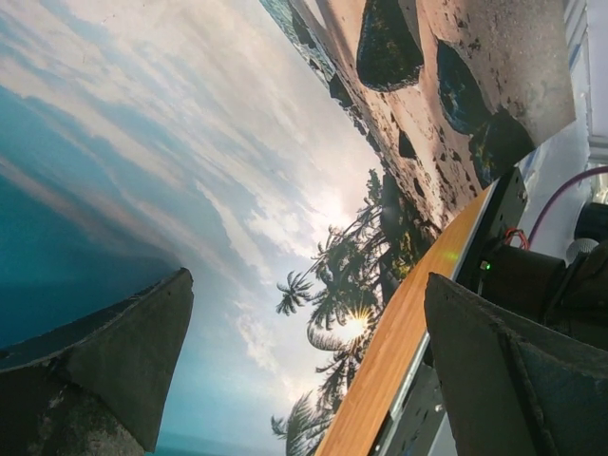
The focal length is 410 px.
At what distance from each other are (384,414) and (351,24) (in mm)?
277

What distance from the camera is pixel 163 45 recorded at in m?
0.12

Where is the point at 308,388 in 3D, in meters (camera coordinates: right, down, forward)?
(0.002, 0.088, 0.225)

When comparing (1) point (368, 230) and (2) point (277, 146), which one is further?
(1) point (368, 230)

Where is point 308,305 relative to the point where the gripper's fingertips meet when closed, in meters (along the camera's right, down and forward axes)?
(0.002, 0.020, 0.058)

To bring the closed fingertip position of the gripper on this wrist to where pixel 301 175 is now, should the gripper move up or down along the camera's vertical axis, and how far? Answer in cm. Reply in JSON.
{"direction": "up", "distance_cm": 4.2}

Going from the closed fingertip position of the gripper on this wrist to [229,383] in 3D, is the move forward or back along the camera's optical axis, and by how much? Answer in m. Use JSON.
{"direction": "forward", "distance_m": 0.032}

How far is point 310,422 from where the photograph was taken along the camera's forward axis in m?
0.24

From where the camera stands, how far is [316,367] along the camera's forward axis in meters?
0.23

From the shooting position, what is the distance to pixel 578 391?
0.06 m

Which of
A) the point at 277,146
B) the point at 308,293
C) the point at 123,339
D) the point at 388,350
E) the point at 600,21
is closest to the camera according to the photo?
the point at 123,339

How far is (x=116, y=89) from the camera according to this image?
11.8cm

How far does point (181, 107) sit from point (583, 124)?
603 mm

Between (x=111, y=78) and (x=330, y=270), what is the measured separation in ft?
0.44

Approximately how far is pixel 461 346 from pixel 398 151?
127 mm

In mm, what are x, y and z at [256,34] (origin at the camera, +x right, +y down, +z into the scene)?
(-17, -69, 147)

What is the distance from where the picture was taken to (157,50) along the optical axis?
123 millimetres

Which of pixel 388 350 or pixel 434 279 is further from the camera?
pixel 388 350

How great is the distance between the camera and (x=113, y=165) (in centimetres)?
12.3

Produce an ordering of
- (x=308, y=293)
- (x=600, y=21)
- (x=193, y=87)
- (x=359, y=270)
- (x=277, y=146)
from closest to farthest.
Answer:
(x=193, y=87), (x=277, y=146), (x=308, y=293), (x=359, y=270), (x=600, y=21)

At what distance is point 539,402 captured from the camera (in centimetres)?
7.5

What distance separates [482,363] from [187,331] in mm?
107

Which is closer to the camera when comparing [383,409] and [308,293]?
[308,293]

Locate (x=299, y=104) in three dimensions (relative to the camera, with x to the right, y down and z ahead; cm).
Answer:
(-0.2, -5.1, 16.8)

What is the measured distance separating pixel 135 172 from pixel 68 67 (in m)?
0.03

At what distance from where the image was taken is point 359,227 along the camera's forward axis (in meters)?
0.22

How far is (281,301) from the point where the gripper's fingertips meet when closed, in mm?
48
